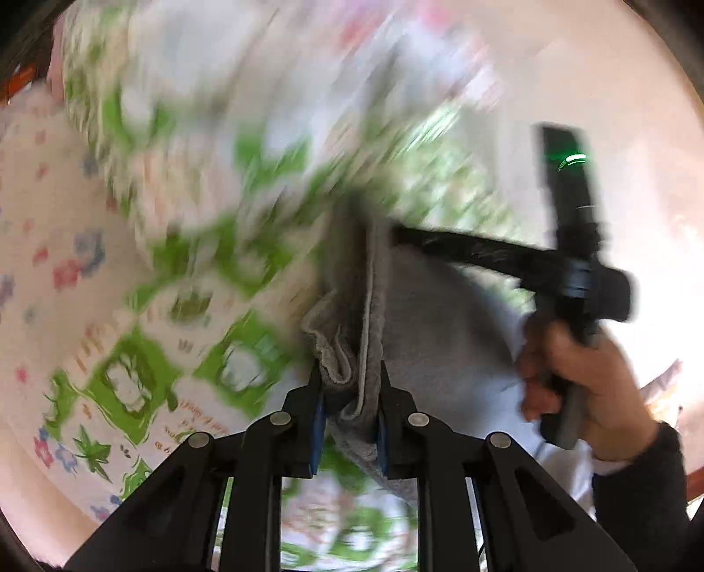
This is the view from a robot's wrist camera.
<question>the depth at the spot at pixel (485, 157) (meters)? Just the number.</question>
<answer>0.428</answer>
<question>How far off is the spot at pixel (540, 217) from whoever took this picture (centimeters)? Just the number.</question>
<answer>44.5</answer>
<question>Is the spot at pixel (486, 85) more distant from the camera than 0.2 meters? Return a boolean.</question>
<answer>True</answer>
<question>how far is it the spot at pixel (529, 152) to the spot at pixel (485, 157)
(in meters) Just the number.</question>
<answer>0.094</answer>
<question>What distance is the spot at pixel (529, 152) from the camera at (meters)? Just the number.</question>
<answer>0.376</answer>
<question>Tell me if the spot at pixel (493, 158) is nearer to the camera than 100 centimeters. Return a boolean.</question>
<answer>True</answer>
